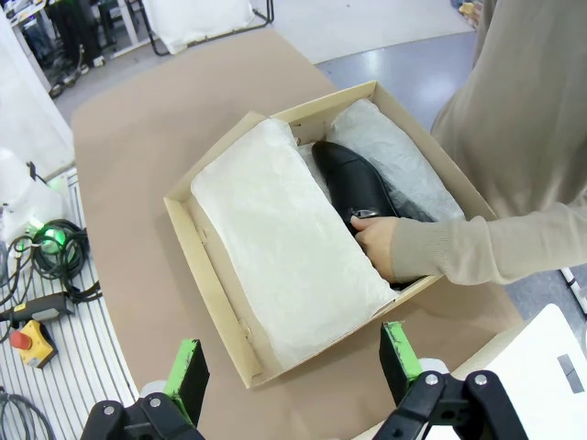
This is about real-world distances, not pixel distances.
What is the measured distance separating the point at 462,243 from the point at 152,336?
46.7 centimetres

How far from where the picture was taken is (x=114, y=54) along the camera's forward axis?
2212mm

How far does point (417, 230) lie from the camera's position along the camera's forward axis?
1.215 feet

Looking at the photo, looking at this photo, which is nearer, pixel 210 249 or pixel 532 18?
pixel 532 18

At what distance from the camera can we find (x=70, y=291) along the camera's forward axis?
57.9cm

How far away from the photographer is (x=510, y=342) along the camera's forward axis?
31.3cm

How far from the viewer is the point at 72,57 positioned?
2076mm

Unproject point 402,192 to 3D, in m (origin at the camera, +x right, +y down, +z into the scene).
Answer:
(0.163, -0.055, 0.458)

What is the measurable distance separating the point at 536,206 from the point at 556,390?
0.866ft

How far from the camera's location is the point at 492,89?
0.389 metres

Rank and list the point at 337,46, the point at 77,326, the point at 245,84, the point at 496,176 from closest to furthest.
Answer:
1. the point at 496,176
2. the point at 77,326
3. the point at 245,84
4. the point at 337,46

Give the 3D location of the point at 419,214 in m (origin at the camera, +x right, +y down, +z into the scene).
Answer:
(0.182, -0.023, 0.441)

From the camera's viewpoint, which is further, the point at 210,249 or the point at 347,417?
the point at 210,249

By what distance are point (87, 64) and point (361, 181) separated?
280.9 centimetres

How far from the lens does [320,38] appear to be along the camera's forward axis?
192.2cm

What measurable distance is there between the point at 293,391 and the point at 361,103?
439 millimetres

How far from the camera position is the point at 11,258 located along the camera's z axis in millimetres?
634

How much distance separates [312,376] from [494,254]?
0.930 feet

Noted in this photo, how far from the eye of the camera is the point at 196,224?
556 millimetres

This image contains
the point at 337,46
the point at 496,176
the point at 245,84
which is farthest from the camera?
the point at 337,46

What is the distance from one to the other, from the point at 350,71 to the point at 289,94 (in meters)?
1.429

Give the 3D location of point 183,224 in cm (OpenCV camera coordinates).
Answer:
(-17.1, -1.1, 53.1)

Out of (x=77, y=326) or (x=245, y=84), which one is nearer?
(x=77, y=326)
